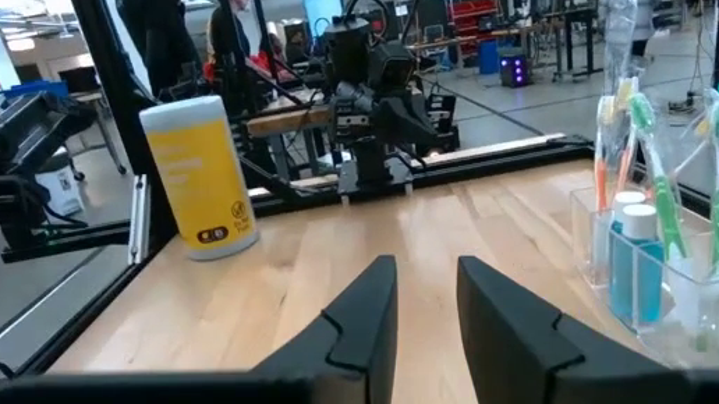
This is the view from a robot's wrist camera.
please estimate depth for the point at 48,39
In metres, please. 4.907
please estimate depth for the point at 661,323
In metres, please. 0.325
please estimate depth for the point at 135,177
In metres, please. 0.750
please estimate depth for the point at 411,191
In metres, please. 0.743
